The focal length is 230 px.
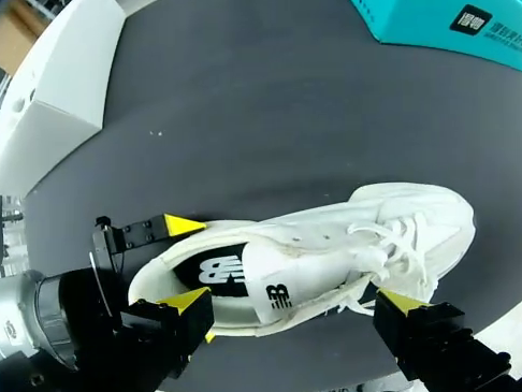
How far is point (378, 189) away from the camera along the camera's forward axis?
0.192 meters

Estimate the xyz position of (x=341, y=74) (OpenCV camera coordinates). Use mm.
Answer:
(85, -140, 221)

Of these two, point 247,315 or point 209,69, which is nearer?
point 247,315

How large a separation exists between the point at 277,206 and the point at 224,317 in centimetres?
11.3

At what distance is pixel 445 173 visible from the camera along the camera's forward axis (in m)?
0.190

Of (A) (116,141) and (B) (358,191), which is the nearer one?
(B) (358,191)

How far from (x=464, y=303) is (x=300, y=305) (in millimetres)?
236

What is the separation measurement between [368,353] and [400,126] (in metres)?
0.257

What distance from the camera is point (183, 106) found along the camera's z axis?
0.251m

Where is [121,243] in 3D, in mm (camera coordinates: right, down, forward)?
(-125, 38, 169)

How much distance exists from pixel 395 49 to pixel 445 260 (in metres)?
0.260

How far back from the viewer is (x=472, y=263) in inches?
6.78

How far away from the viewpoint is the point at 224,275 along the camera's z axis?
18.3cm

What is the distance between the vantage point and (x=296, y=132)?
0.732 ft

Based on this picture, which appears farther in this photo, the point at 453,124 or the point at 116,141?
the point at 116,141

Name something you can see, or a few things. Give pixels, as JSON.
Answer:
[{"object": "teal box", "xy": [433, 8]}]

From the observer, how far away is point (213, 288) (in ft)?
0.619

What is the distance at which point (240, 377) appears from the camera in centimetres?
21.0
